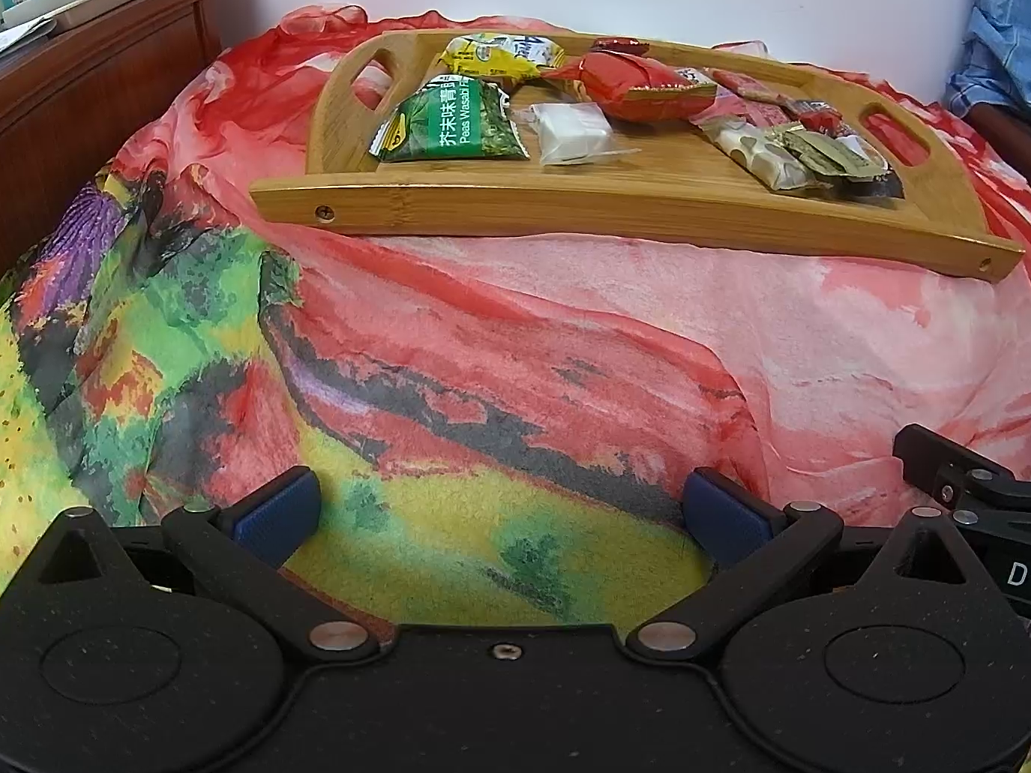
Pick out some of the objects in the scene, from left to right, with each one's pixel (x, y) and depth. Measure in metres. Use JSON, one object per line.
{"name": "green snack packet", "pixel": [451, 116], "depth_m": 0.249}
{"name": "yellow snack packet", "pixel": [514, 59], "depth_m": 0.321}
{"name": "red snack packet", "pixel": [629, 88], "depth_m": 0.250}
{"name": "wooden serving tray", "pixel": [678, 187], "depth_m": 0.206}
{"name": "red snack packet", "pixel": [747, 87], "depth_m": 0.331}
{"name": "red snack packet", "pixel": [819, 116], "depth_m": 0.289}

